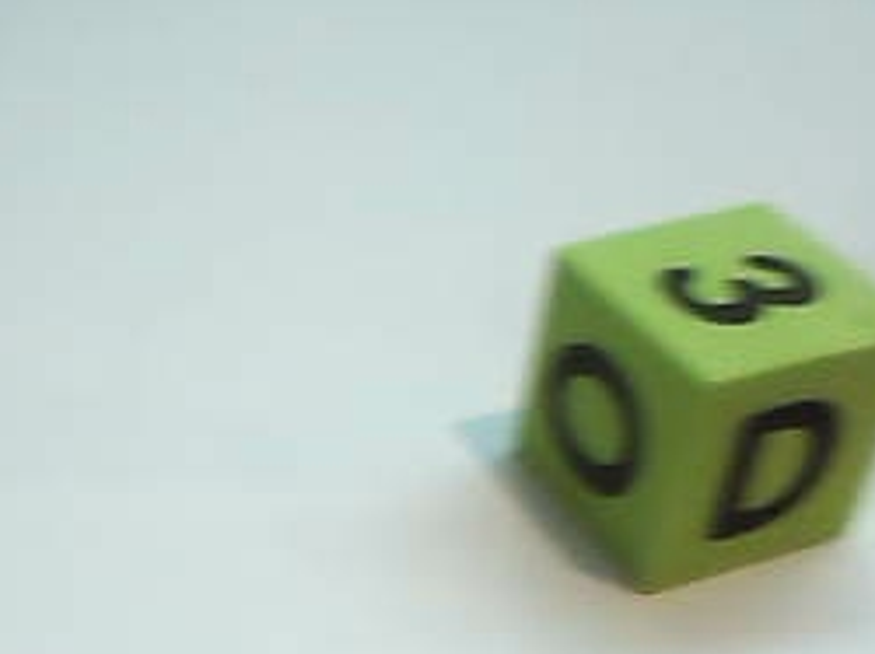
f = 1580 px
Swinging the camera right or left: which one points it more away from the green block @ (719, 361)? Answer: left
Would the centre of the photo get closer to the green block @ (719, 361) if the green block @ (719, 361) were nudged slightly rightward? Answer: no
